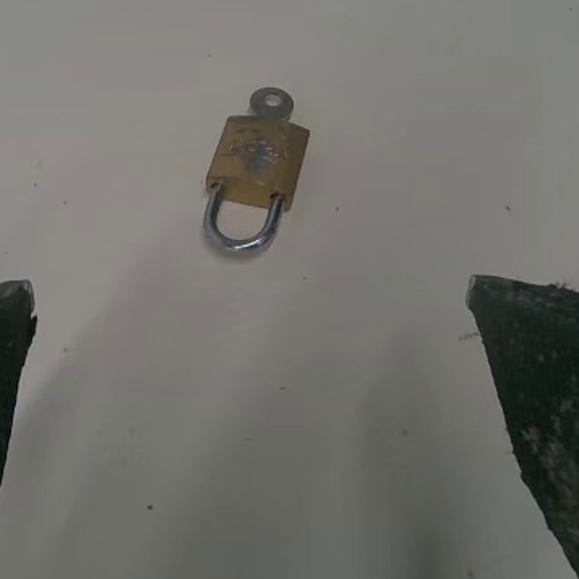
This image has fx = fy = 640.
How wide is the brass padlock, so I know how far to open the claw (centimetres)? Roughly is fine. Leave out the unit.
2

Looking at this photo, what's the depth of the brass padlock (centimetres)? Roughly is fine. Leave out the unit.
16

